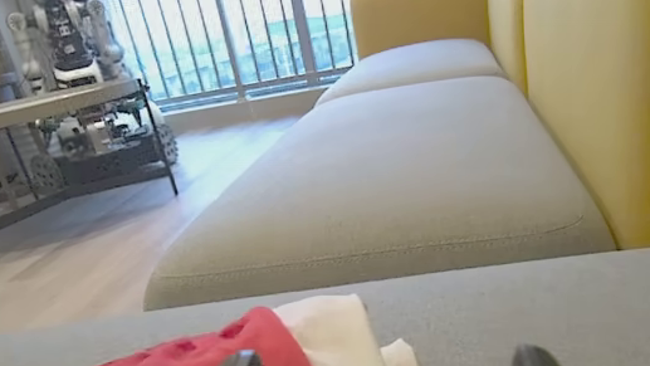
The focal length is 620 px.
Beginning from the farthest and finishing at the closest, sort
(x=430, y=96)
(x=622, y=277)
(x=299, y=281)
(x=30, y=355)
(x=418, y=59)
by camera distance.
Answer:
(x=418, y=59) > (x=430, y=96) > (x=299, y=281) > (x=30, y=355) > (x=622, y=277)

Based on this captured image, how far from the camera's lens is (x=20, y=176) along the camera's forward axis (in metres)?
3.369

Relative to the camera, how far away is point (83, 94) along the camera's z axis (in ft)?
7.444

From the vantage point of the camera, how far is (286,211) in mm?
797

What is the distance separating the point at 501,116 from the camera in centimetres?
112.8

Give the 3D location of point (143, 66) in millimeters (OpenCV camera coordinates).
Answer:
(-1189, -746, 4472)

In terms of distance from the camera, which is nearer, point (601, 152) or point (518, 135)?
point (601, 152)

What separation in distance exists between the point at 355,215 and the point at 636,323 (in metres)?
0.427

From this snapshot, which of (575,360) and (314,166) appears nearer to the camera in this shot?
(575,360)

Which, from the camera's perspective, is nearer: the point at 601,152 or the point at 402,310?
the point at 402,310

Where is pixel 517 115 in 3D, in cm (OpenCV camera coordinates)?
(35.1, -12.2, 115.3)

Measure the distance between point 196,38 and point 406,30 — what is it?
6.094 feet

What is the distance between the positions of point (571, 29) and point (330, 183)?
0.430 m

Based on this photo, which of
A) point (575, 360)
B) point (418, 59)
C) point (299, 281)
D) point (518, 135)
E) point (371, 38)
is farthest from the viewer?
point (371, 38)

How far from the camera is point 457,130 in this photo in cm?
106.7

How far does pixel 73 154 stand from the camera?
3141mm

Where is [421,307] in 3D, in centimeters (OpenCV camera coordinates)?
(6.7, 8.6, 42.3)

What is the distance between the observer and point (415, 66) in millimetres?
2066

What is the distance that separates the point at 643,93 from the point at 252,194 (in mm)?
524

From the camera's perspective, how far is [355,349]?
0.687 ft

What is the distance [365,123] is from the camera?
1.251 metres

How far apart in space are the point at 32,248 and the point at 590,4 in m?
2.079

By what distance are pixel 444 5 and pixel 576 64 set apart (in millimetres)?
2079
